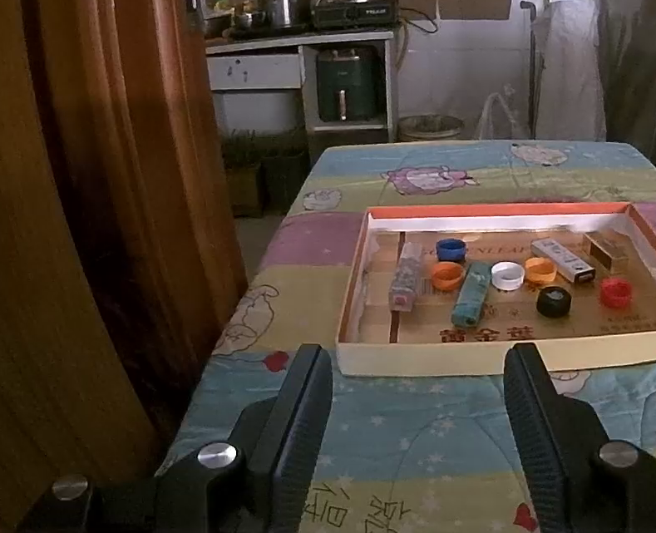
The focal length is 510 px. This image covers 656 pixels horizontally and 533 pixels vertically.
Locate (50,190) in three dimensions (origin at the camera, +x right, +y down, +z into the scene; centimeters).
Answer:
(-15.3, -3.7, 24.7)

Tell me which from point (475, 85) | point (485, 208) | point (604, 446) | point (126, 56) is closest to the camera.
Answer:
point (604, 446)

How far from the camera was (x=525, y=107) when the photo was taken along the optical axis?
2109 millimetres

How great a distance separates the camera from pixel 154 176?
1.160ft

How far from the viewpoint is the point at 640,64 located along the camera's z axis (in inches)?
55.94

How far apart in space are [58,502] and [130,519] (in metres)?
0.013

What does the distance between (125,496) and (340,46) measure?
198.1 cm

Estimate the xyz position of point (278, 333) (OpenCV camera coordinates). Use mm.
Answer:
(-42, 57, 430)

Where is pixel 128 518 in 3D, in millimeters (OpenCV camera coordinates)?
(-35, 43, 75)

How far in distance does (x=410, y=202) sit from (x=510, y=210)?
0.143 m

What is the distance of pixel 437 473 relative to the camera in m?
0.294

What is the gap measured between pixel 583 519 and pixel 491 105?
1.587 m

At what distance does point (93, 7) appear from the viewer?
0.272 m

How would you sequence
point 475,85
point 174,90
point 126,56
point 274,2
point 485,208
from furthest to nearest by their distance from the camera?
point 475,85 → point 274,2 → point 485,208 → point 174,90 → point 126,56

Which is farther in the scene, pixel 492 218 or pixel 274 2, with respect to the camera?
pixel 274 2

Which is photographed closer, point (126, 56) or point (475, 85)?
point (126, 56)

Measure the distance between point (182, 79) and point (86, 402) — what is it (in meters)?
0.240

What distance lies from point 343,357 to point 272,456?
0.287m

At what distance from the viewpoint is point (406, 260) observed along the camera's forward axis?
463 mm

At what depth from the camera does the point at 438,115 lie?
2209 millimetres

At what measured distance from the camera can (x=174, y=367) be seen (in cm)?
38.7

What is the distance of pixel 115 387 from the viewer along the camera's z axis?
308 mm

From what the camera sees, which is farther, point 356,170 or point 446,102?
point 446,102
